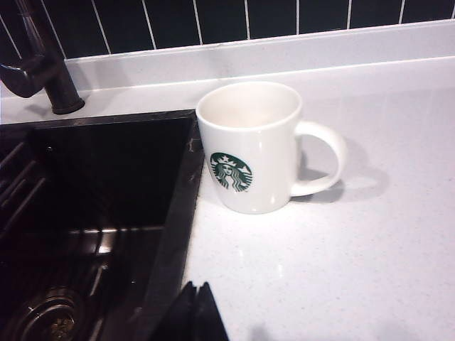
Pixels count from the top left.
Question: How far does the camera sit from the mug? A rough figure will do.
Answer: The camera is 231 mm from the mug.

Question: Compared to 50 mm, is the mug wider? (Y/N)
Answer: Y

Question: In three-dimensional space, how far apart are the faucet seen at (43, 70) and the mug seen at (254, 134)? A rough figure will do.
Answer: Looks like 367 mm.

